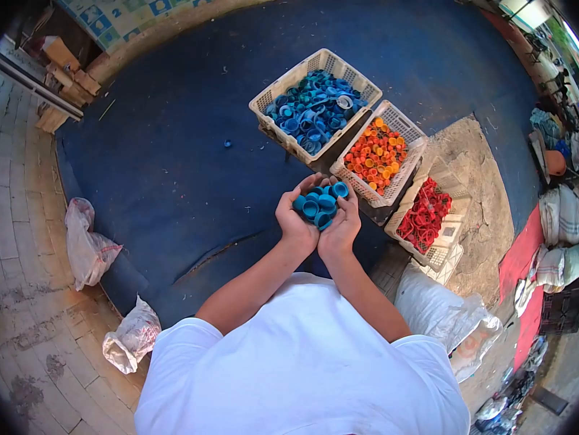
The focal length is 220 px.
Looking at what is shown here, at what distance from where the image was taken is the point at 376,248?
4.739 ft

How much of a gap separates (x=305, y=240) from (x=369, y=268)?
1296mm

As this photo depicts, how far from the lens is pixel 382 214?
3.172ft

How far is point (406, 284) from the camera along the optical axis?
1.029 m

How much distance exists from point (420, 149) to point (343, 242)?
77.7 cm

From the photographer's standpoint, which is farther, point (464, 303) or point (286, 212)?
point (464, 303)

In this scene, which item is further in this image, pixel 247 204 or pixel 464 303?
pixel 247 204

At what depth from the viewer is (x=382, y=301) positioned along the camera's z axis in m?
0.368

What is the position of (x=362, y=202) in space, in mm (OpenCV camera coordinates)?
(330, -68, 972)

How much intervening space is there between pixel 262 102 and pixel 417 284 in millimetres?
1158

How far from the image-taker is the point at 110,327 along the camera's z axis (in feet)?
4.186

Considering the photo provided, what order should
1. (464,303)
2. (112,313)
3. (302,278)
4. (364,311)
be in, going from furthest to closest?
1. (112,313)
2. (464,303)
3. (302,278)
4. (364,311)

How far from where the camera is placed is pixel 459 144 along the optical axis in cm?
152.3

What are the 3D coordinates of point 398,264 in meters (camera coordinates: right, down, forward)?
(0.659, 0.284, 1.208)

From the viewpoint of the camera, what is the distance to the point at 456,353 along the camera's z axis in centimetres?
71.1

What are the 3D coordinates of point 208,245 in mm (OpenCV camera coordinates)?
(-540, 185, 1416)

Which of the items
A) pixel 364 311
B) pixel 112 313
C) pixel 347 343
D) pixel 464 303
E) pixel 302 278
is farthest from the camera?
pixel 112 313

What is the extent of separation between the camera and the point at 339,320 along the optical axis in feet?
0.991

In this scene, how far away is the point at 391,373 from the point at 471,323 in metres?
0.660

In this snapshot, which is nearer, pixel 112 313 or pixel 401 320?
pixel 401 320

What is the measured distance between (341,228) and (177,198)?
1.377m

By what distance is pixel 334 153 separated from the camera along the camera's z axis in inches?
37.73

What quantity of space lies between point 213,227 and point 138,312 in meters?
0.960
